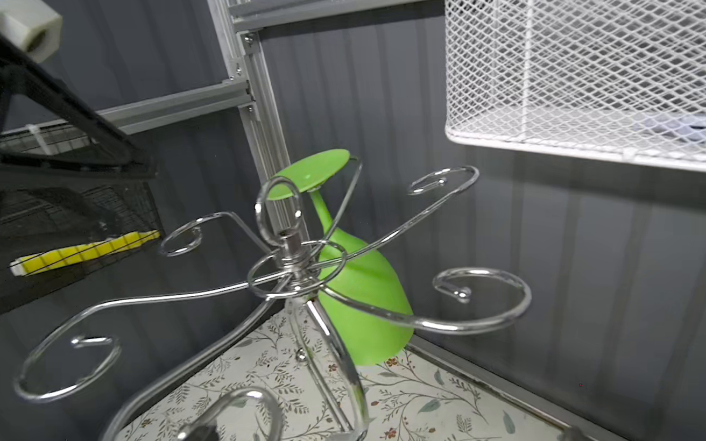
> Give me the depth of the surface at (503, 65).
In camera coordinates, the surface at (503, 65) has a depth of 0.218 metres.
> Give me the depth of the surface at (464, 79).
In camera coordinates, the surface at (464, 79) has a depth of 0.243 metres.
> Give me the depth of the surface at (171, 285).
In camera coordinates, the surface at (171, 285) has a depth of 0.605 metres.
> Give me the depth of the surface at (255, 79).
In camera coordinates, the surface at (255, 79) has a depth of 0.608 metres.
